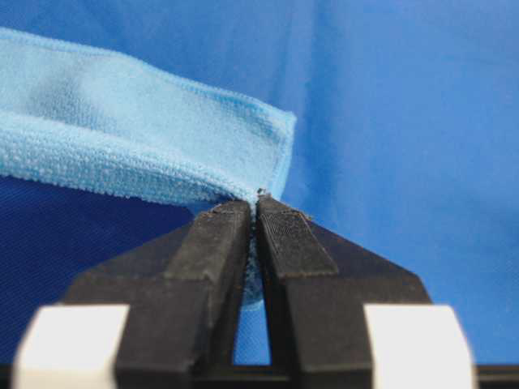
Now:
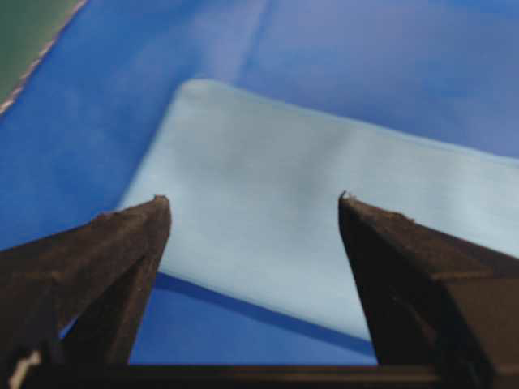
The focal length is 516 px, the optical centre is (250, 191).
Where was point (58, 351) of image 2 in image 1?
on the gripper
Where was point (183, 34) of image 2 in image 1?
out of view
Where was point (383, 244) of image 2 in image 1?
on the gripper
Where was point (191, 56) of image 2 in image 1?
out of view
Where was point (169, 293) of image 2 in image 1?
out of view
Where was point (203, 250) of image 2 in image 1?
out of view
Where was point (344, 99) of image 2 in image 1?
out of view
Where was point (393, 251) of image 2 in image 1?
on the gripper
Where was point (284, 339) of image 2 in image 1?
out of view
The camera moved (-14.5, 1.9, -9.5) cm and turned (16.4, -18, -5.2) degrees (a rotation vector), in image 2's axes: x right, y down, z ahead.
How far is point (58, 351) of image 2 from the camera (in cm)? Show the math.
In image 1: it moves with the camera, so can't triangulate
Depth by eye: about 9.2 cm
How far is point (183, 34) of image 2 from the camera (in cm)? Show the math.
In image 1: out of view, so can't triangulate
Depth by eye: about 40.9 cm
